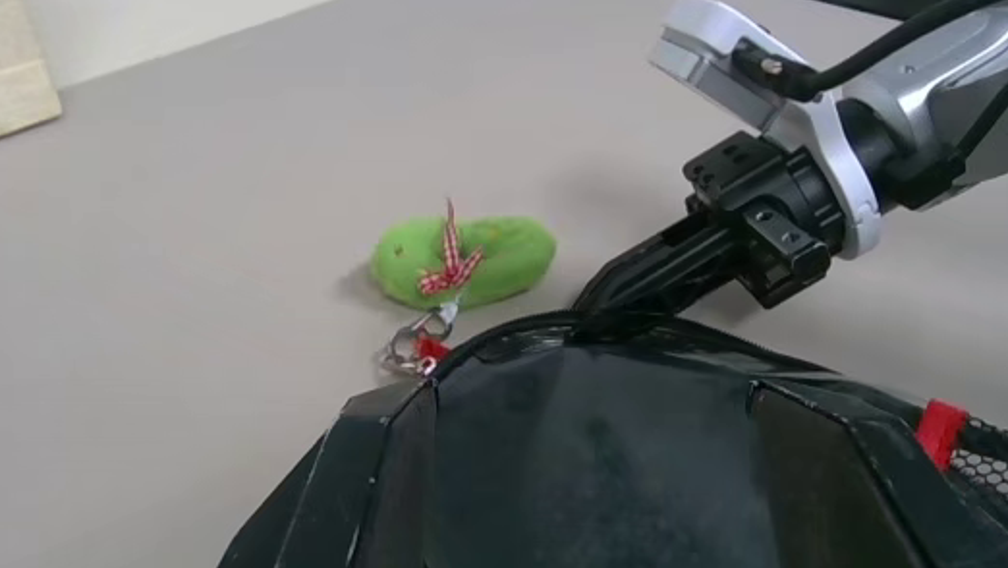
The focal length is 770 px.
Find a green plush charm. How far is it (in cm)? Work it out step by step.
Location: (423, 263)
Opposite edges: (371, 257), (554, 250)
Apparent size = sqrt((554 - 371)**2 + (257 - 250)**2) = 183 px
Real size ~ 7.8 cm
Depth = focal length * real size / apparent size = 770 * 7.8 / 183 = 32.8 cm
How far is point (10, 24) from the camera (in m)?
0.410
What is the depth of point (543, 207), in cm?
40.3
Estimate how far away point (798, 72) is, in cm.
25.7
